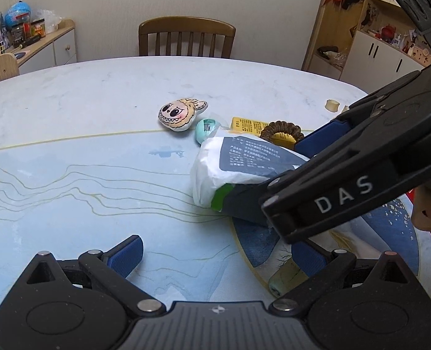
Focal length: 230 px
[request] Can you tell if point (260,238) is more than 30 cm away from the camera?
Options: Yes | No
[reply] No
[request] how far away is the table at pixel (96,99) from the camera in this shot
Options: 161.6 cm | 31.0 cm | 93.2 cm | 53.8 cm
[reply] 31.0 cm
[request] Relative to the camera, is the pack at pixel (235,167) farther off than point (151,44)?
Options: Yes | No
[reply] No
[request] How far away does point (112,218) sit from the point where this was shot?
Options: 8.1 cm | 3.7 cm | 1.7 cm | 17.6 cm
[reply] 17.6 cm
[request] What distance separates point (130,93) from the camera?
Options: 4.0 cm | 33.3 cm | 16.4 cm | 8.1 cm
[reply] 33.3 cm
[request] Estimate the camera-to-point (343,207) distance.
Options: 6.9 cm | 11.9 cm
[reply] 6.9 cm
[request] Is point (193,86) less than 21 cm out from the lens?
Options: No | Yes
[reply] No
